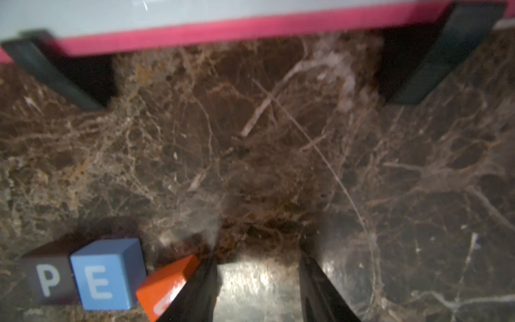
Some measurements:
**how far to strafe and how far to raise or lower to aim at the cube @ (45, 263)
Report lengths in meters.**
Left: 0.114 meters, then up: 0.000 meters

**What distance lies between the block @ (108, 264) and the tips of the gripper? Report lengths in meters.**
~0.076 meters

